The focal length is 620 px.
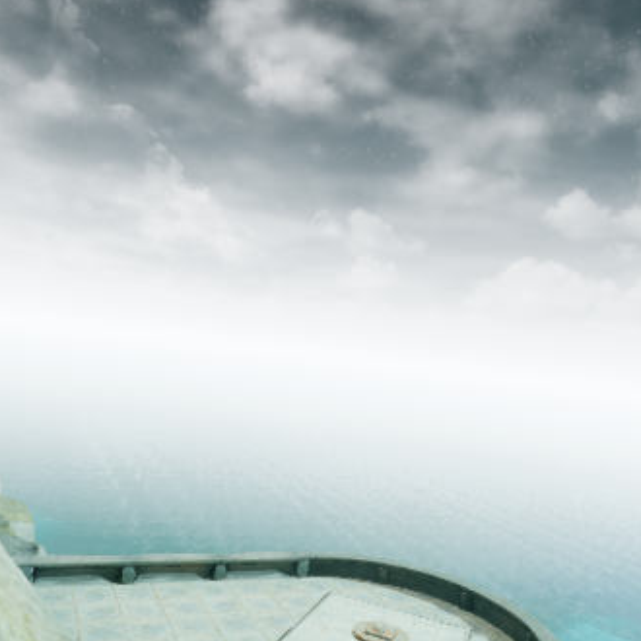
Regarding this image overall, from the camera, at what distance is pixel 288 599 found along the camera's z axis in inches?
971

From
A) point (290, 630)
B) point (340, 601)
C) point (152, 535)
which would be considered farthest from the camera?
point (152, 535)

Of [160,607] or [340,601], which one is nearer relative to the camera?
[160,607]

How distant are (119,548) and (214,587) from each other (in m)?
54.3

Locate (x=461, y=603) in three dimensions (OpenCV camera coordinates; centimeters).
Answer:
(572, 1165, 2599)

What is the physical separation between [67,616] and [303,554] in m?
10.3

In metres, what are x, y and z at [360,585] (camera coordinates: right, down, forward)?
(1.65, 11.48, 27.18)

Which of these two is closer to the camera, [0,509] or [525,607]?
[0,509]

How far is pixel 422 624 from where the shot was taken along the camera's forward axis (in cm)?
2372

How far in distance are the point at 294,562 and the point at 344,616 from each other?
4.22 metres

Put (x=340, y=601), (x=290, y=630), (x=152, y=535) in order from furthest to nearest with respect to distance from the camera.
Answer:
1. (x=152, y=535)
2. (x=340, y=601)
3. (x=290, y=630)

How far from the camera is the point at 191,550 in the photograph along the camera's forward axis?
252ft

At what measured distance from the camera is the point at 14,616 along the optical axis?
17.2m

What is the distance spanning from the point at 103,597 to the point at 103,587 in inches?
35.6

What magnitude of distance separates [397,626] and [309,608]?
3328 mm

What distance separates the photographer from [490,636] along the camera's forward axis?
23.7 meters

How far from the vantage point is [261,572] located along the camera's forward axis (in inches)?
1047

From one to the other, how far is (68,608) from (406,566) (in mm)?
14009

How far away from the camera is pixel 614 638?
180 ft

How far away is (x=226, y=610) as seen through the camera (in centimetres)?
2287

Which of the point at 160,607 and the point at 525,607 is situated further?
the point at 525,607

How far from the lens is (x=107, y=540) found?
74426 mm

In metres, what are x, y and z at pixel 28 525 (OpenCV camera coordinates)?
(-12.55, 8.81, 26.47)
